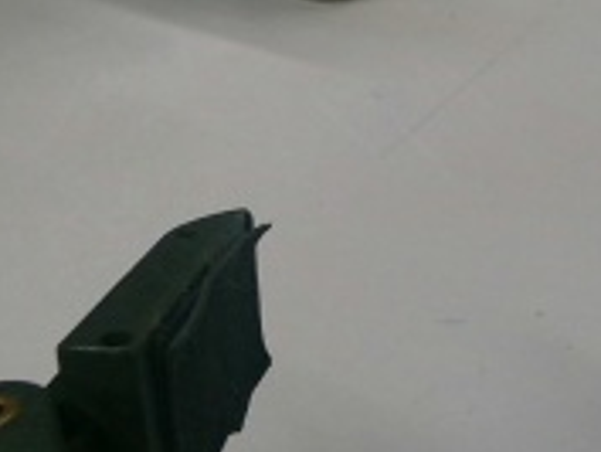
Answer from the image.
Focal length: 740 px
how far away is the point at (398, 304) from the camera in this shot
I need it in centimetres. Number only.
18.8
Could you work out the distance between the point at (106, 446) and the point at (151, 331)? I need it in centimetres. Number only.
1.2
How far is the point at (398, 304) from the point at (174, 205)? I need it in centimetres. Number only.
8.5
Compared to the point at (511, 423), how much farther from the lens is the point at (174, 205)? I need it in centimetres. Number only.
8.4
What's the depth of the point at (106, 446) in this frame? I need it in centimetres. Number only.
7.4
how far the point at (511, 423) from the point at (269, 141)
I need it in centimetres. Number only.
13.8
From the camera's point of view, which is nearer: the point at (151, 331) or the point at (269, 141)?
point at (151, 331)
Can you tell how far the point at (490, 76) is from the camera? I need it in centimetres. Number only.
26.9
